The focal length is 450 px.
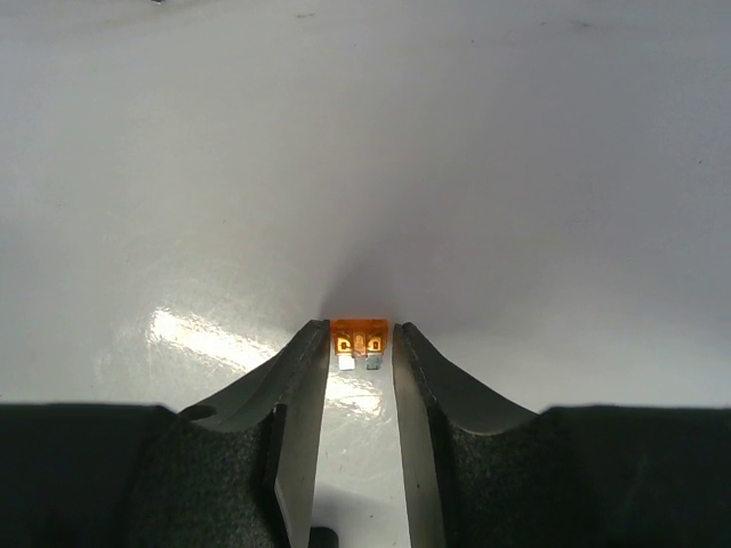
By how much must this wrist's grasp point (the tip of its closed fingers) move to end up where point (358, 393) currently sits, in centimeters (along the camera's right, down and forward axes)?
(0.2, 2.3, 1.1)

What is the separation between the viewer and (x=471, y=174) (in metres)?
0.135

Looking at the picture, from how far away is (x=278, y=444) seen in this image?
68 mm

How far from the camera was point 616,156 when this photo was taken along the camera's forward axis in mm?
134

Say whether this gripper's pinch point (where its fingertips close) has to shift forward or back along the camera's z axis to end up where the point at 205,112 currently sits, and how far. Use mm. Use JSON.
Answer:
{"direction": "back", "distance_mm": 21}

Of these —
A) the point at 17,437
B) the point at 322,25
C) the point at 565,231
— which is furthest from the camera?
the point at 565,231

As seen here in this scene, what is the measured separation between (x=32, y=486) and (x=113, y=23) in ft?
0.431

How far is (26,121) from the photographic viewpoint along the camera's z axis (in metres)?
0.128

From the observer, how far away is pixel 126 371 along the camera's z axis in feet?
0.512

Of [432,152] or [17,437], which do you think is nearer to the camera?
[17,437]

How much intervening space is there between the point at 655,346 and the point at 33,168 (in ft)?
0.688

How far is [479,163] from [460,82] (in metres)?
0.023

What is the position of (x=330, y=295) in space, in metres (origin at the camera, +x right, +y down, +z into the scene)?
(-0.013, 0.006, 0.147)

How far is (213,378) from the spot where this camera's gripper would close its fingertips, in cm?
5.3

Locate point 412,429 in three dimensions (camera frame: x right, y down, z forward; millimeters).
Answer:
(9, 31, 92)

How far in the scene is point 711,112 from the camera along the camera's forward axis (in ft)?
0.425

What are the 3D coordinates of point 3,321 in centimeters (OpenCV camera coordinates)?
(-12.3, 1.5, 14.9)

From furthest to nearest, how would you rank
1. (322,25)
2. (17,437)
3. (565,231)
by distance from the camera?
1. (565,231)
2. (322,25)
3. (17,437)

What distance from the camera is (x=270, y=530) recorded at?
0.237ft

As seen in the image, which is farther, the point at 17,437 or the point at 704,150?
the point at 704,150

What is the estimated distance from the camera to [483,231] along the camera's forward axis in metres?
0.141

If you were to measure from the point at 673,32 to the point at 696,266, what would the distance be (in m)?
0.072

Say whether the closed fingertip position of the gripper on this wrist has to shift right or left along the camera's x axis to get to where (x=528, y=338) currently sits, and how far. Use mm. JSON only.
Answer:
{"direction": "right", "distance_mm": 60}

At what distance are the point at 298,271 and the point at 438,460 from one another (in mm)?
93

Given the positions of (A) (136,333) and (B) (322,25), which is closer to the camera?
(B) (322,25)

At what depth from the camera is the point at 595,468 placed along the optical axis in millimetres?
31

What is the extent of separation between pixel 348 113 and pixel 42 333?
12.6cm
